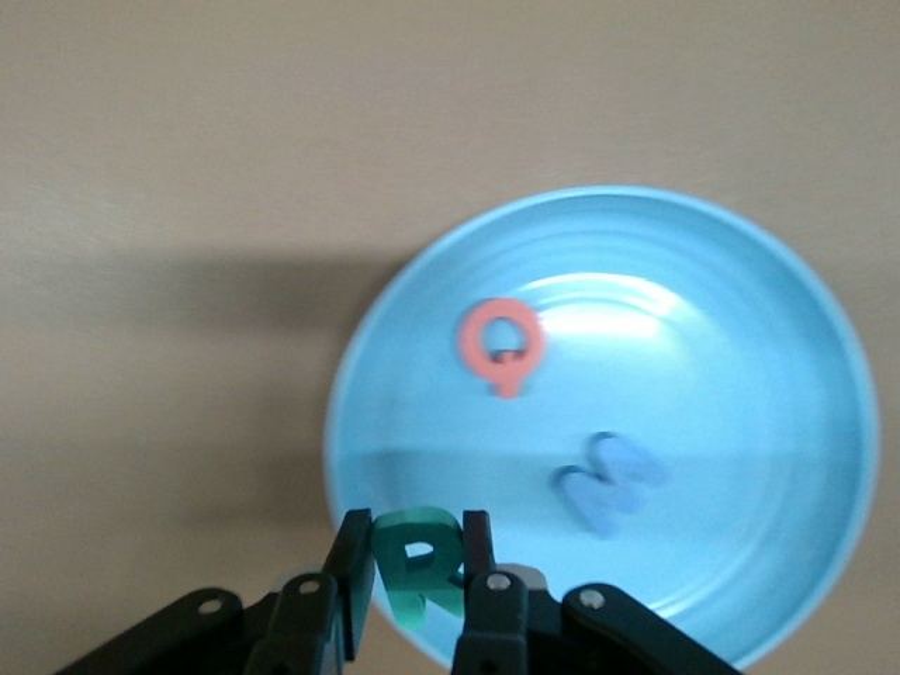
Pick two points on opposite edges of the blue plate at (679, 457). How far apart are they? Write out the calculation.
True size ≈ 18.8 cm
Edges: (373, 307), (872, 489)
Apparent size = √((872 − 373)² + (489 − 307)²) = 531 px
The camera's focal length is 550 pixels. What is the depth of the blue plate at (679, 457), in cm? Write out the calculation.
Depth = focal length × true size / apparent size = 550 × 18.8 / 531 = 19.5 cm
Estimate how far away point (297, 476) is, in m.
0.223
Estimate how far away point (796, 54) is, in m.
0.200
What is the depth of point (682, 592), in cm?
21.6
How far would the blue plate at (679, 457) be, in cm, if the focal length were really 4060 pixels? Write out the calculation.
Depth = focal length × true size / apparent size = 4060 × 18.8 / 531 = 143.7 cm
